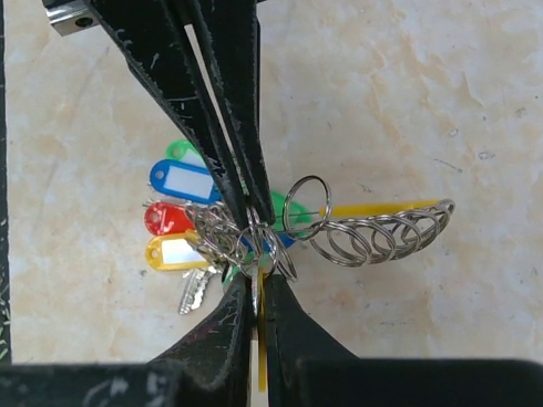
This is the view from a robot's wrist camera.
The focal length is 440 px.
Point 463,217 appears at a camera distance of 11 inches.
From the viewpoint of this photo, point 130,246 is 11 inches away.
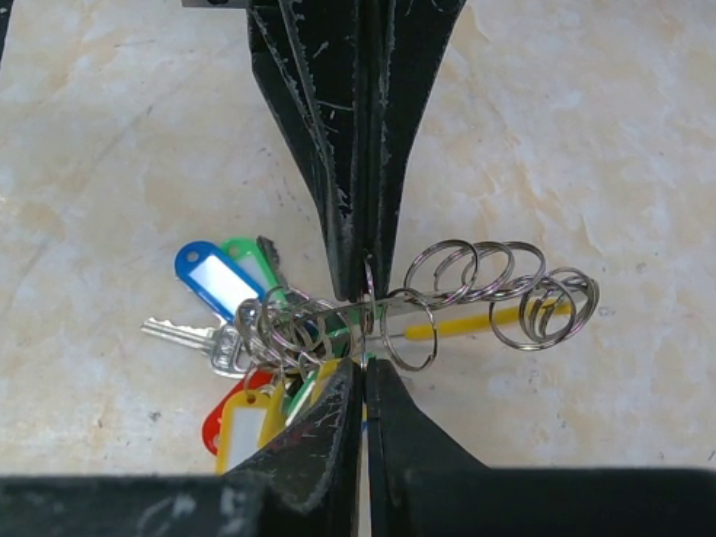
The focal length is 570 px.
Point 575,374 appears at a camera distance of 11 inches.
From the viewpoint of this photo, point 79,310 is 10 inches away.
